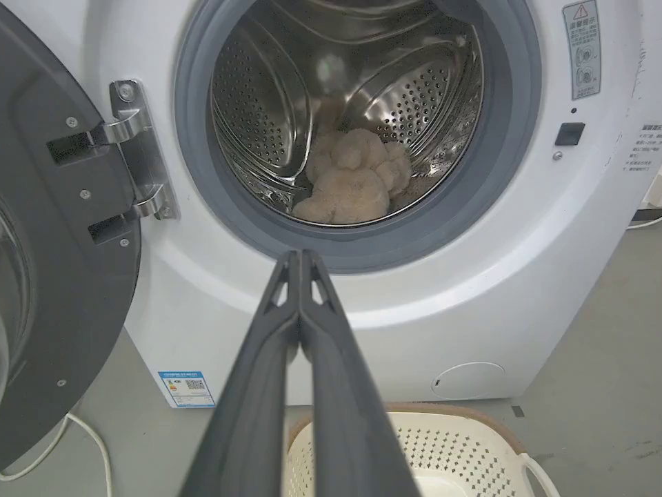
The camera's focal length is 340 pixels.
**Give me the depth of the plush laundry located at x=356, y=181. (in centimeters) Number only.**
59.7

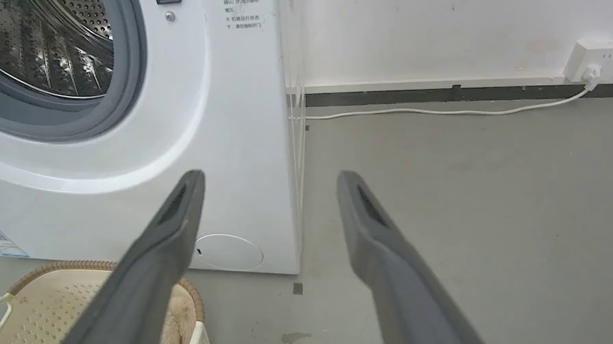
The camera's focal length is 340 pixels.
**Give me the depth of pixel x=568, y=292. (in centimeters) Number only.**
57.6

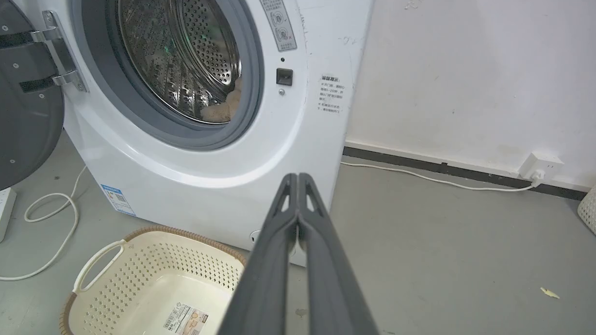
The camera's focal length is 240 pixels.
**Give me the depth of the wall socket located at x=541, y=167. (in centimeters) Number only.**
79.0

